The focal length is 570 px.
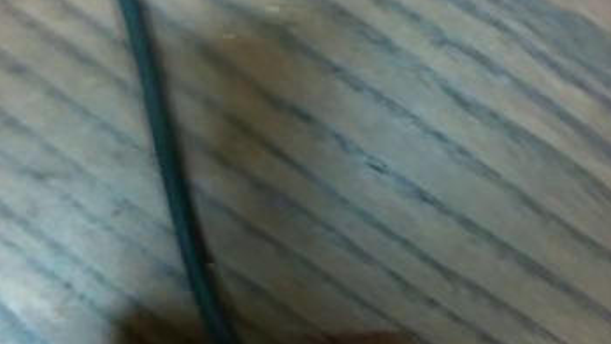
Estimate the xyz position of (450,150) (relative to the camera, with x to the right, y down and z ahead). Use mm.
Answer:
(27, -4, 108)

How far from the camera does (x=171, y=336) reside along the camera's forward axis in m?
0.106

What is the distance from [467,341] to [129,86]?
8.0 centimetres

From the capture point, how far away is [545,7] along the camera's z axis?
10.8 cm

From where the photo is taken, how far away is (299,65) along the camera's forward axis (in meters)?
0.105

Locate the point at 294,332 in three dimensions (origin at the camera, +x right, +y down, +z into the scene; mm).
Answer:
(-2, 31, 108)

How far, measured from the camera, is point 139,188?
0.342 ft

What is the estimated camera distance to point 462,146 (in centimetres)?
10.9

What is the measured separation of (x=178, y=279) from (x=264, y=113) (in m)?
0.035

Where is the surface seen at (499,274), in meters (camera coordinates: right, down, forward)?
(0.037, 0.020, 0.111)

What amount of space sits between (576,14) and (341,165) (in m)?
0.052

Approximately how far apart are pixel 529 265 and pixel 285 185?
49 millimetres

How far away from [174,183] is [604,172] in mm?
81

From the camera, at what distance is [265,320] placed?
0.108m

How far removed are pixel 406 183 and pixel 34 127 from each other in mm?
70

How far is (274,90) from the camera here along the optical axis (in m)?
0.105

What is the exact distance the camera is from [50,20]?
0.331 feet

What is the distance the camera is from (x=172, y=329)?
10.6 centimetres
